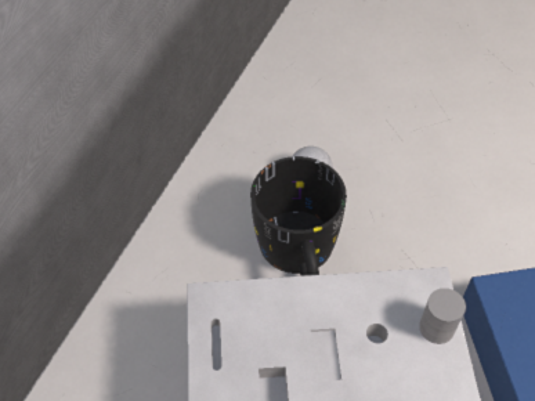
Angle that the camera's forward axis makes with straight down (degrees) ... 36
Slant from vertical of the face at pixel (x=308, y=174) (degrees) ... 2
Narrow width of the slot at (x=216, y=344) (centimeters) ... 0.7
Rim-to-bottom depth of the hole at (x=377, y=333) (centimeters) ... 1.9
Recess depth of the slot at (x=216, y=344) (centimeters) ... 1.0
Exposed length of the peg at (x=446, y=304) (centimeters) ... 3.4
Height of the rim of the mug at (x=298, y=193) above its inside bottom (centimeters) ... 6.7
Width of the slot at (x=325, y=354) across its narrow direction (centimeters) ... 1.7
